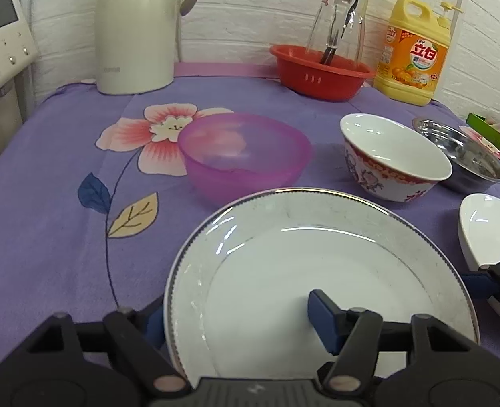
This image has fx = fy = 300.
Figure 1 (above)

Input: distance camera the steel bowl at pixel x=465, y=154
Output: 320 millimetres
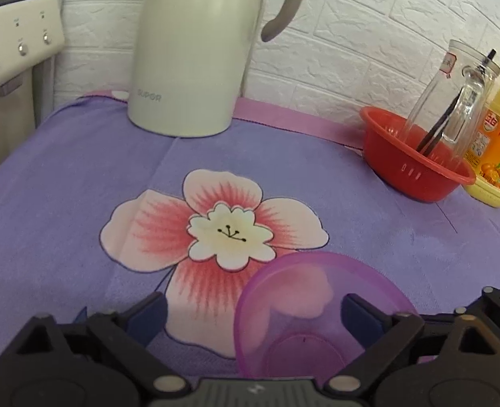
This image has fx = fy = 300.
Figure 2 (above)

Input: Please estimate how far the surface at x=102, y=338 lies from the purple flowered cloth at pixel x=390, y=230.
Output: 263 millimetres
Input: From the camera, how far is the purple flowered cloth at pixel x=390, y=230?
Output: 265 millimetres
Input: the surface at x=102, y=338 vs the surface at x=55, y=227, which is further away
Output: The surface at x=55, y=227
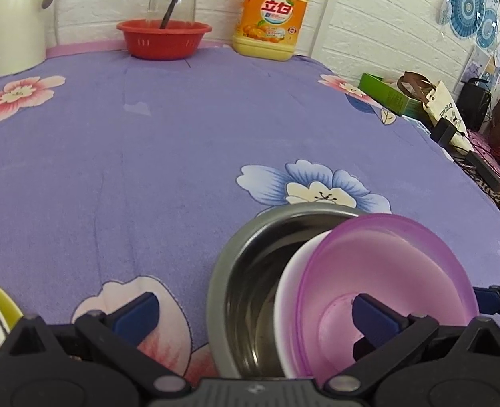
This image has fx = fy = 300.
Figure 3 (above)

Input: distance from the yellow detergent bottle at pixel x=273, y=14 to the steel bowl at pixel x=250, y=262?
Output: 596 millimetres
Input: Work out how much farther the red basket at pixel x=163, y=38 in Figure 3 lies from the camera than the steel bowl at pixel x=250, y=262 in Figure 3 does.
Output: 297 millimetres
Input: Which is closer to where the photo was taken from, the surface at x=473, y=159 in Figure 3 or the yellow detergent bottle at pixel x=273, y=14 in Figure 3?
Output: The yellow detergent bottle at pixel x=273, y=14 in Figure 3
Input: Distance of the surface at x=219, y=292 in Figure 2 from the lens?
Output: 168 millimetres
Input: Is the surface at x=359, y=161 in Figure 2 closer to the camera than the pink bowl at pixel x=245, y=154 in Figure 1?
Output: No
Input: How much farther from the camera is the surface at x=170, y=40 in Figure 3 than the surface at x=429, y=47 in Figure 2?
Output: 79 millimetres
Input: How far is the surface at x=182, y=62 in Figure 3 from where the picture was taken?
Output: 487 millimetres
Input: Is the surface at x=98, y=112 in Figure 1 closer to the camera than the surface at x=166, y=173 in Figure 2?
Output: No
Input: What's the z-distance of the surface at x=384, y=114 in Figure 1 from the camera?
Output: 451 millimetres
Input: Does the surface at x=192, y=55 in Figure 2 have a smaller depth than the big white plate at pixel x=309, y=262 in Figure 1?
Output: No
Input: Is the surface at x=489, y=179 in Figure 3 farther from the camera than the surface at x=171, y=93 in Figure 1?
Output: Yes
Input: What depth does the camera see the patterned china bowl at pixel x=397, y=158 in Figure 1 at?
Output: 280 millimetres
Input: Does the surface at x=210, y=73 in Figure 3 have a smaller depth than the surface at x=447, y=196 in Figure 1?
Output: No
